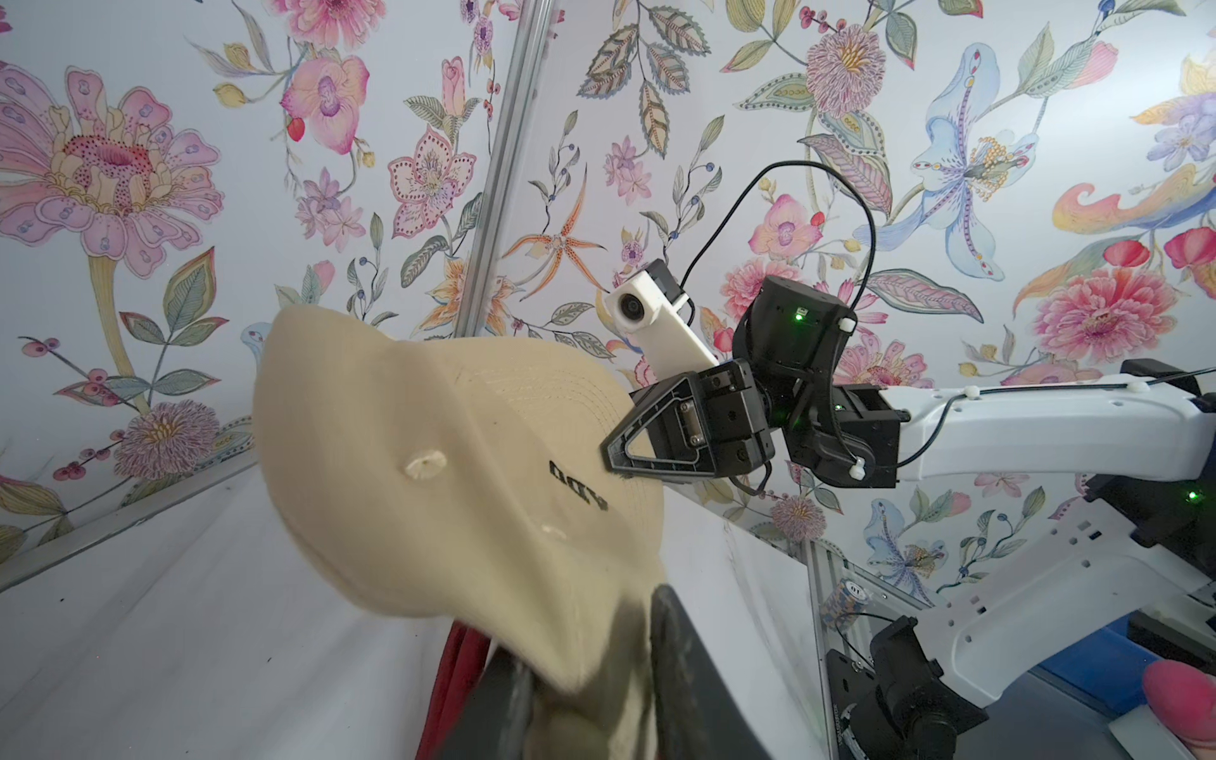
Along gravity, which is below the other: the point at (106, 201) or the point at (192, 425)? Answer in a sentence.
The one that's lower is the point at (192, 425).
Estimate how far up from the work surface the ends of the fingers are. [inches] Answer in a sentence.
To bring its tips level with the work surface, the hand must descend 13.6 inches.
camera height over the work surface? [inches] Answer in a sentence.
The camera is 16.8 inches above the work surface.
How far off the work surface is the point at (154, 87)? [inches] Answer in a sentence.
The point at (154, 87) is 13.7 inches above the work surface.
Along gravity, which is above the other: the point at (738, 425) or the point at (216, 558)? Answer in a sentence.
Of the point at (738, 425) and the point at (216, 558), the point at (738, 425) is higher.
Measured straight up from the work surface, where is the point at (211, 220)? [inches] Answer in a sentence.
Measured up from the work surface, the point at (211, 220) is at 9.8 inches.
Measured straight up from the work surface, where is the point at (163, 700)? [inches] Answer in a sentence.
Relative to the work surface, the height of the point at (163, 700) is 0.0 inches.
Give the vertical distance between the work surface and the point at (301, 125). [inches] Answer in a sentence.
The point at (301, 125) is 13.5 inches above the work surface.
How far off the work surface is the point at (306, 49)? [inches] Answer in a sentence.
The point at (306, 49) is 16.1 inches above the work surface.
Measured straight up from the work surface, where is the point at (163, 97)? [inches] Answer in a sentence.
Relative to the work surface, the height of the point at (163, 97) is 13.5 inches.
